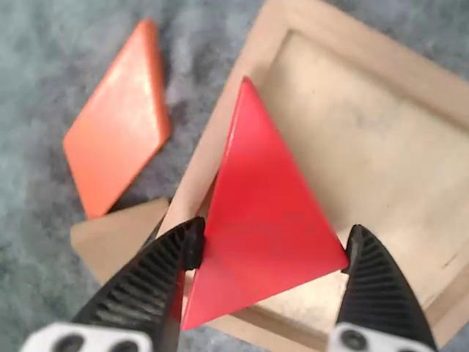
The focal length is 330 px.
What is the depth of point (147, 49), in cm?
9.9
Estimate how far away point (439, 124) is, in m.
0.113
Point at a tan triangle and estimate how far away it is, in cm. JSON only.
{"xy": [117, 238], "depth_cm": 13.1}
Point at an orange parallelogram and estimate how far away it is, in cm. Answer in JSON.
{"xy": [117, 139], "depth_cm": 11.2}
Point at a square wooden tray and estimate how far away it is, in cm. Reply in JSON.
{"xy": [410, 66], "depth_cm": 10.4}
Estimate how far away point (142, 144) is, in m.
0.111
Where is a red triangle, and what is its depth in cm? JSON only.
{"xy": [256, 198], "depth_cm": 10.3}
